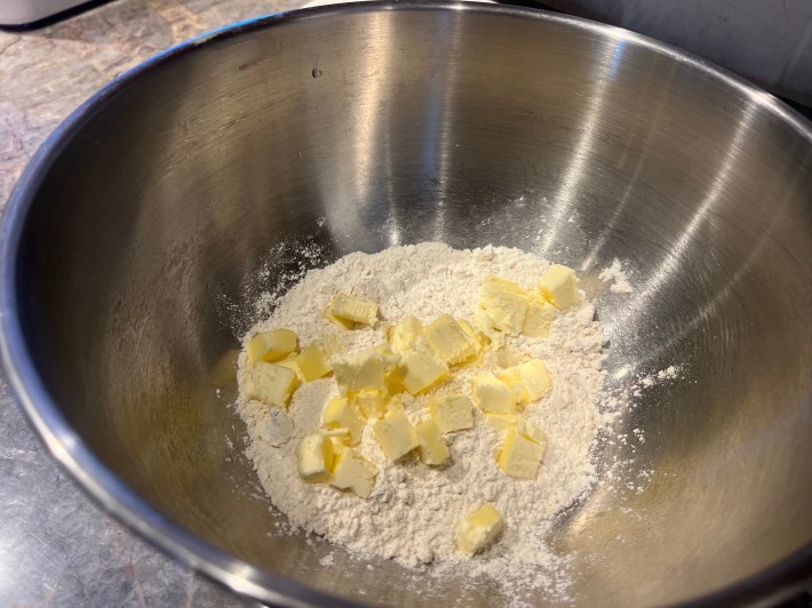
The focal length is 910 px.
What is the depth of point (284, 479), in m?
0.287
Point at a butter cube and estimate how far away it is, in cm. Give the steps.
Location: (363, 369)
Edges: (335, 376), (397, 361)
Apparent size = sqrt((397 - 335)^2 + (376 - 361)^2) = 64 px
True size ≈ 2.1 cm
Distance = focal length * true size / apparent size = 910 * 2.1 / 64 = 29.9 cm
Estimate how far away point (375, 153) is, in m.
0.359
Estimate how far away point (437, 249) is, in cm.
35.8
